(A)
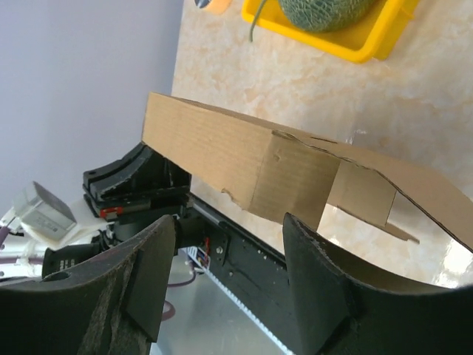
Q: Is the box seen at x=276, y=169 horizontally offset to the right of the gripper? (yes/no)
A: Yes
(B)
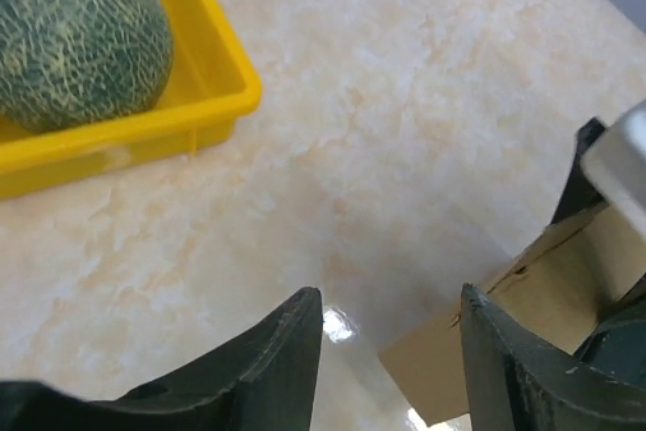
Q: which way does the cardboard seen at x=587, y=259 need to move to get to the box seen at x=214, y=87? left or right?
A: Left
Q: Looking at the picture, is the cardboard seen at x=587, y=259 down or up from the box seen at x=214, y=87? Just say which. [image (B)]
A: Down
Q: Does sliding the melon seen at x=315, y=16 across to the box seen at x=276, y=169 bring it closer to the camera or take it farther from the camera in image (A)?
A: Closer
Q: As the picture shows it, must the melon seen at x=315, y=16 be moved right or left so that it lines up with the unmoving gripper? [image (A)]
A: Left
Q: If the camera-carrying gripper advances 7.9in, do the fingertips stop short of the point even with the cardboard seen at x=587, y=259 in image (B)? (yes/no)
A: No
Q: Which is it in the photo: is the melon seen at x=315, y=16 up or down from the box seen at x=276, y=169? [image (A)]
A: Up
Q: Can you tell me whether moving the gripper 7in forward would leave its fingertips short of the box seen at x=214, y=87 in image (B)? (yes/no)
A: Yes
